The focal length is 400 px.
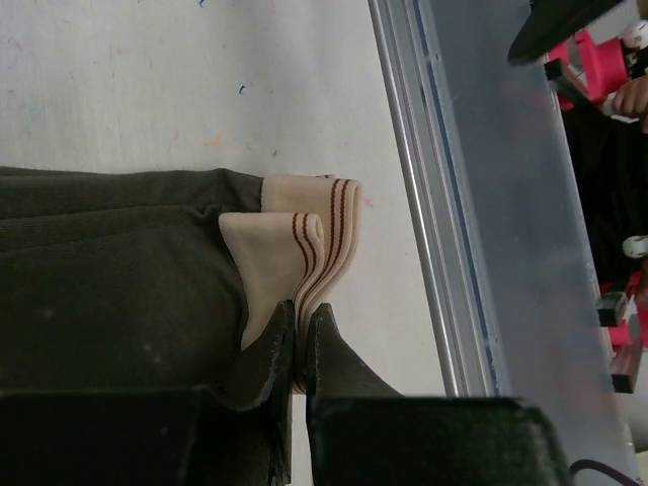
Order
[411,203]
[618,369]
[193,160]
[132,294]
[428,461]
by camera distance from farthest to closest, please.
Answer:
1. [618,369]
2. [411,203]
3. [193,160]
4. [132,294]
5. [428,461]

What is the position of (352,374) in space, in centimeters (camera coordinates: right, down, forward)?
(0.5, 2.7, 8.3)

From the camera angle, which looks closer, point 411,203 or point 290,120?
point 290,120

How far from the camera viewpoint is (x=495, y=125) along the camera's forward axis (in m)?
0.45

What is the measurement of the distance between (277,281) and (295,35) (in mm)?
144

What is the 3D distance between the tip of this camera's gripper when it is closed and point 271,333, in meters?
0.04

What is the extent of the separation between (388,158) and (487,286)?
0.15 m

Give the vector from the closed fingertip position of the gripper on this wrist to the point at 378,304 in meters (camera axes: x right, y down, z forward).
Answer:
(0.035, 0.009, 0.077)

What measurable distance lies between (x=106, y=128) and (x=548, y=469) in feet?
0.48

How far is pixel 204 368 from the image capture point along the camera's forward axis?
0.14 meters

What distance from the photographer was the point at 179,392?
3.4 cm

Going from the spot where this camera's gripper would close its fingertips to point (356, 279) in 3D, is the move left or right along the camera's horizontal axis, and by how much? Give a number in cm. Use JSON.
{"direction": "right", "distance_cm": 2.2}

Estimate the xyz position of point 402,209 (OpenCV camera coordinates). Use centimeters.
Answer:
(4.8, -2.5, 26.5)

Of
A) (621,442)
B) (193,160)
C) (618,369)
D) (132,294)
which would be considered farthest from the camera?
(618,369)

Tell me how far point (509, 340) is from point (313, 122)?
0.28 meters

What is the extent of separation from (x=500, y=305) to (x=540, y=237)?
0.20 metres

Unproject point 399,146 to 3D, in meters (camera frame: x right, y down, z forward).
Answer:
(0.048, -0.070, 0.276)

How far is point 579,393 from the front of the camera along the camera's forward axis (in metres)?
0.53

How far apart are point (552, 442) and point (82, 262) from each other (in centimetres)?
12.2

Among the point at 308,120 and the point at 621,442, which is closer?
the point at 308,120

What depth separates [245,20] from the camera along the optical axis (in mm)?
187

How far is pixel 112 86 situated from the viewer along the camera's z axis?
134 mm

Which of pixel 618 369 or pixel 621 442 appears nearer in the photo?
pixel 621 442

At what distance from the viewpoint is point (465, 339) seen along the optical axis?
29.4 cm

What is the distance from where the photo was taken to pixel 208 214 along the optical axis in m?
0.15

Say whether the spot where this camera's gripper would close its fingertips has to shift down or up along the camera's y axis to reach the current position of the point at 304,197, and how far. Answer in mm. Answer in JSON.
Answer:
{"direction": "up", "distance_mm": 42}

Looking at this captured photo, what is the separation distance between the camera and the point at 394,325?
234 millimetres
